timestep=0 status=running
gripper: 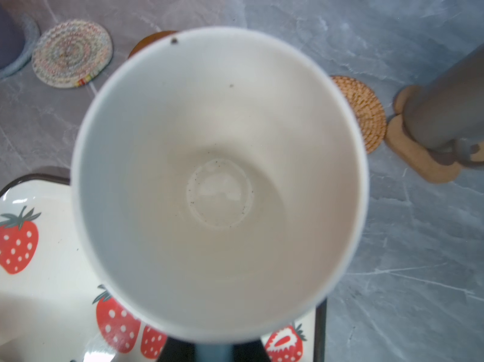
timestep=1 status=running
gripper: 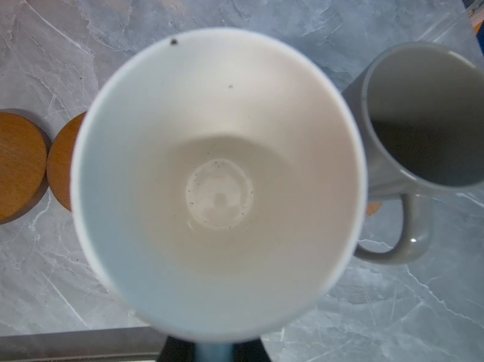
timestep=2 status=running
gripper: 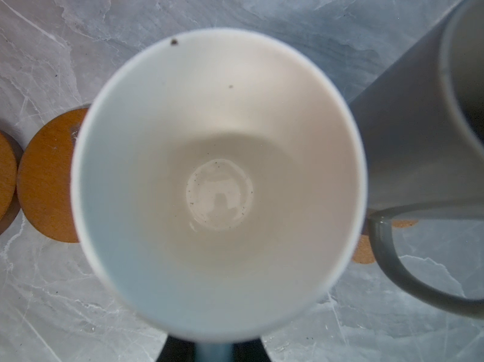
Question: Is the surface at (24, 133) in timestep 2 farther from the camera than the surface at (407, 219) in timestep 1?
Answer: Yep.

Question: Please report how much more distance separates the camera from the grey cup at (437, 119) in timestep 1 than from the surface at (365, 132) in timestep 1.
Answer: 3.3 cm.

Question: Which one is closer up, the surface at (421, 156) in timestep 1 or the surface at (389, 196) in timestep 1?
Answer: The surface at (389, 196) in timestep 1.

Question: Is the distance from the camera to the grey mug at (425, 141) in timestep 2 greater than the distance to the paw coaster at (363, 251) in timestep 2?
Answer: Nope.

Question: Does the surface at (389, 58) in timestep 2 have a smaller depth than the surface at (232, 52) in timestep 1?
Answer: Nope.

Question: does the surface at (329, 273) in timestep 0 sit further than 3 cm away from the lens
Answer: Yep.

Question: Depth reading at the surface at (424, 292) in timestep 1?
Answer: 22.9 cm.

